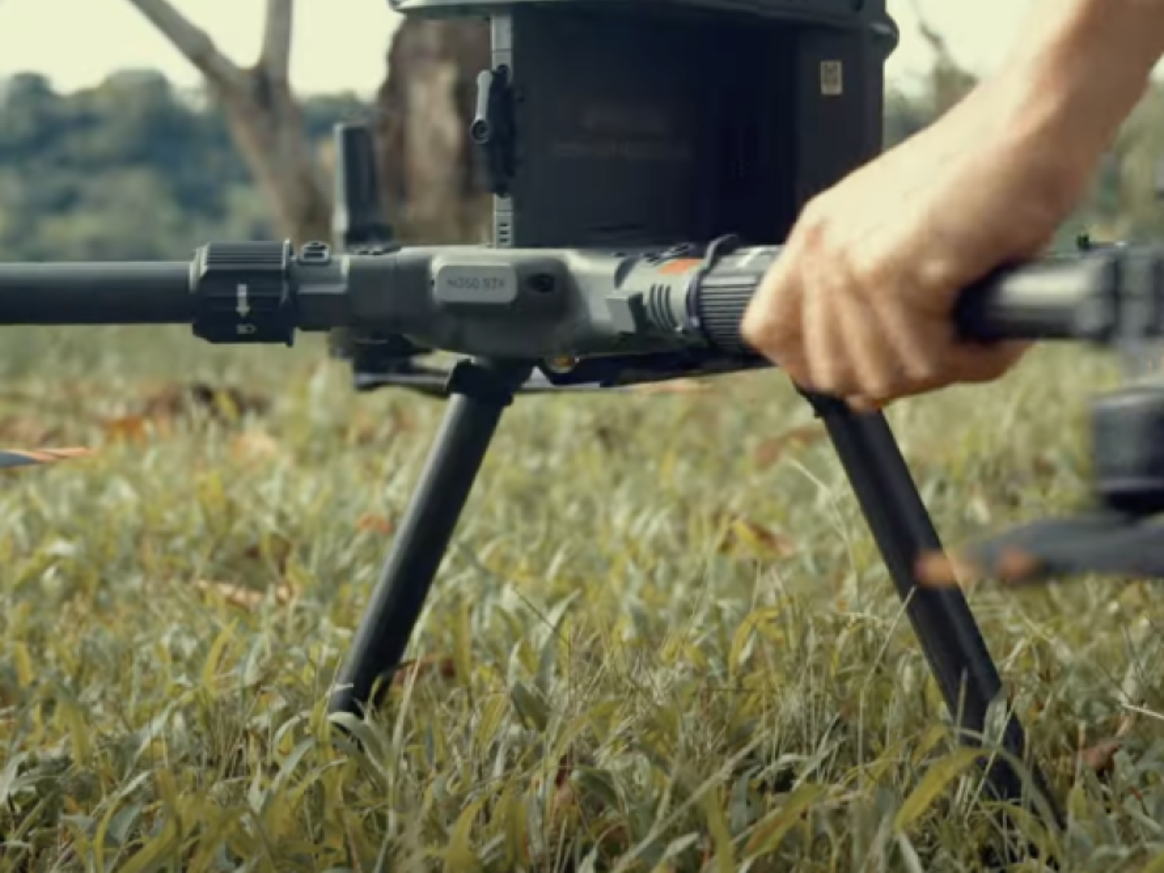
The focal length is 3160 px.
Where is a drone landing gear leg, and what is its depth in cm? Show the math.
Location: (926, 605)
Edges: (832, 401), (1055, 813)
Size in the image = √((1055 − 832)² + (813 − 401)²) = 468 px
Physical size ≈ 25.1 cm
Depth = focal length × physical size / size in the image = 3160 × 25.1 / 468 = 169.5 cm
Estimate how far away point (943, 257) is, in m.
1.287
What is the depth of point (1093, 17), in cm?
125.2
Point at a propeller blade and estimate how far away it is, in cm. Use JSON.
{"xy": [1142, 550], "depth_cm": 117.6}
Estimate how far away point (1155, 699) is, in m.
1.927
